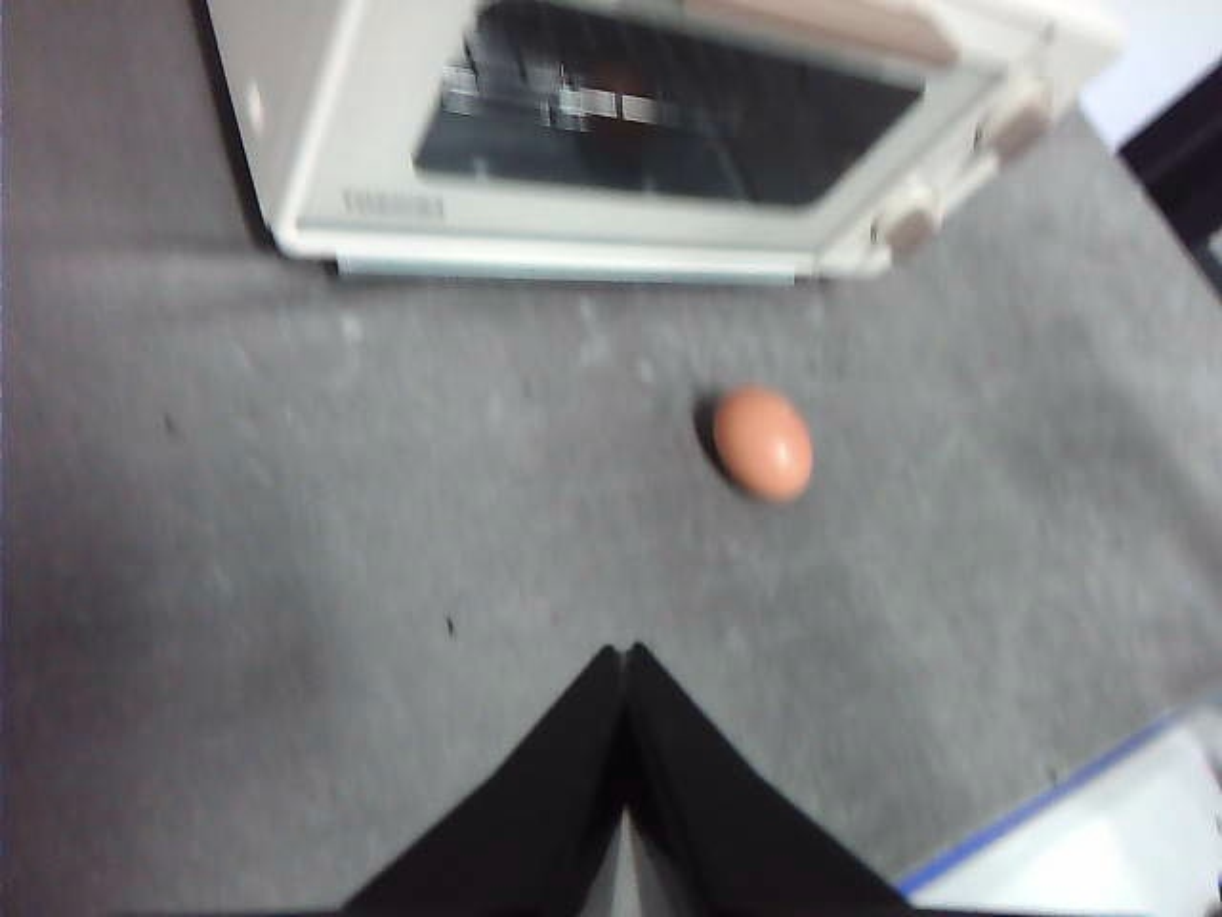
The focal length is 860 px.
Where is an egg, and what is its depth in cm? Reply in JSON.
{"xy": [764, 444], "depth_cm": 42.3}
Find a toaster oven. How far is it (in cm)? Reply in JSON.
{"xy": [573, 172], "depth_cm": 36.2}
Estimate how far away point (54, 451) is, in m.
0.287
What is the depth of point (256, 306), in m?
0.350
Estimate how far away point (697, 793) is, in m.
0.080
